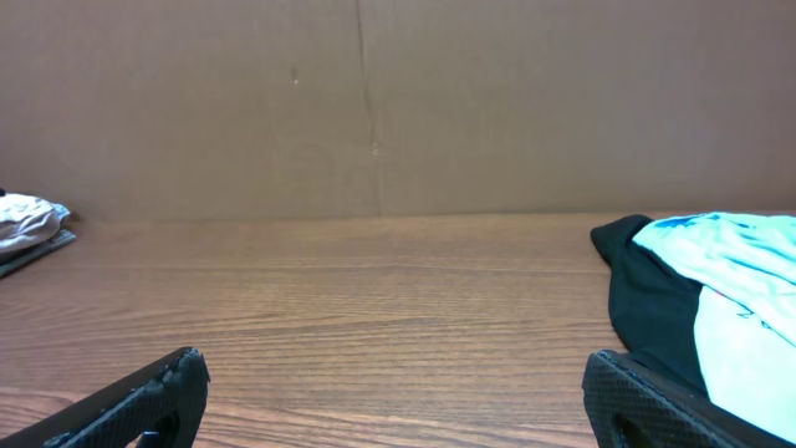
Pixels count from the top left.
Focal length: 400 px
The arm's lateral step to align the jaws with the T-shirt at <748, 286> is 33.0 centimeters to the right.
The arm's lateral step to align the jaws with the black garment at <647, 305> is 23.7 centimeters to the right.
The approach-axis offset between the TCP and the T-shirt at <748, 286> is 24.6 centimeters.
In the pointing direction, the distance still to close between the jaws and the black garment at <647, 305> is 24.0 centimeters.
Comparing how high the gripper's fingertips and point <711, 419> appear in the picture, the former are higher.
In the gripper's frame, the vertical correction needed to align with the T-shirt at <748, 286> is 13.9 centimeters down.
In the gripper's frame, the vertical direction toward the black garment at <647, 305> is down.
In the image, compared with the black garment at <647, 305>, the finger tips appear lower.
